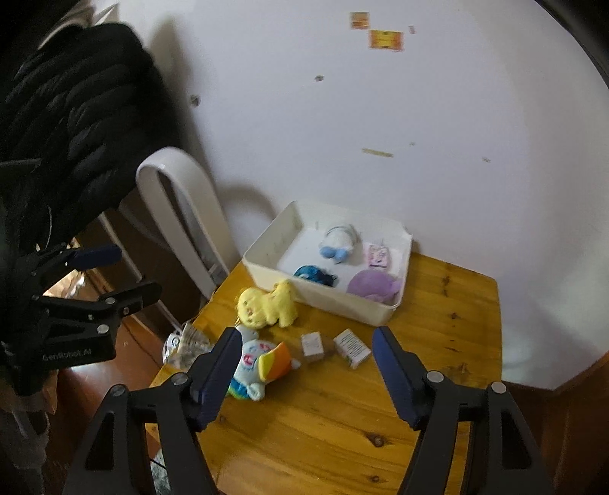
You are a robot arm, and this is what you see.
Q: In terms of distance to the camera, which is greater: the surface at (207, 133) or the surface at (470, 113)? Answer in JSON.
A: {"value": "surface at (207, 133)"}
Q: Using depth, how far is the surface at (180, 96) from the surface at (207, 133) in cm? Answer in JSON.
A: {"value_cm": 16.7}
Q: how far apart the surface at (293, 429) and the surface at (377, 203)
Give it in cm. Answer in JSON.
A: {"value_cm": 49.3}
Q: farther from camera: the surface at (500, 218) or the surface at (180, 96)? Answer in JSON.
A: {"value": "surface at (180, 96)"}
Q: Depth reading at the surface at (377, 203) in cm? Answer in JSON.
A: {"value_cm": 51.5}
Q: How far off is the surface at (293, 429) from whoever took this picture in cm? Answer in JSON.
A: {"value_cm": 30.4}
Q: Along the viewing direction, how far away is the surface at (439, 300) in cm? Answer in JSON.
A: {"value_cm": 44.0}
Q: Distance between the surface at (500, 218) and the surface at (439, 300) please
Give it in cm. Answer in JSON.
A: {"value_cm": 24.2}
